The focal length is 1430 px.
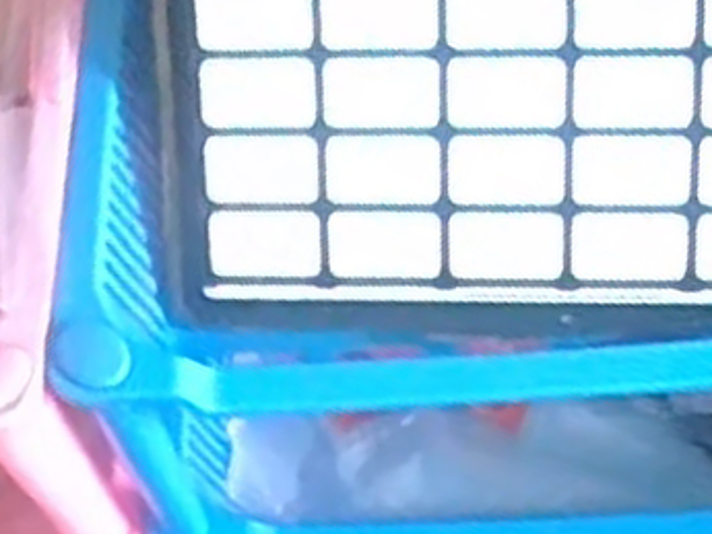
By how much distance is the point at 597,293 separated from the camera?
454 millimetres

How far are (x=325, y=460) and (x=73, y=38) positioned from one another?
0.21m

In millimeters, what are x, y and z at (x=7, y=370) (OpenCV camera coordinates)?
(-101, 30, 422)

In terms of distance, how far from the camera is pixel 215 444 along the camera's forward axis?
23.29 inches

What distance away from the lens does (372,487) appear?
0.59 metres

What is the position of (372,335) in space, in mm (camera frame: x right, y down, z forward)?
(6, 22, 469)

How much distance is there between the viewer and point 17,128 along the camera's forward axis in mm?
462

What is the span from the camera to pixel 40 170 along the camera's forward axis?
0.46 m

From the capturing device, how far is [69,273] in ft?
1.44

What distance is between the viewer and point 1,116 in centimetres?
46.2

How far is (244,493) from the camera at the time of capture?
0.58 m

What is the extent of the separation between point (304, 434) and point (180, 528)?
94mm

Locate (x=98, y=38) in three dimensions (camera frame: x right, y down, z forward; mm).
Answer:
(-84, -75, 482)

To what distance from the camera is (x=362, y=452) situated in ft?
1.97
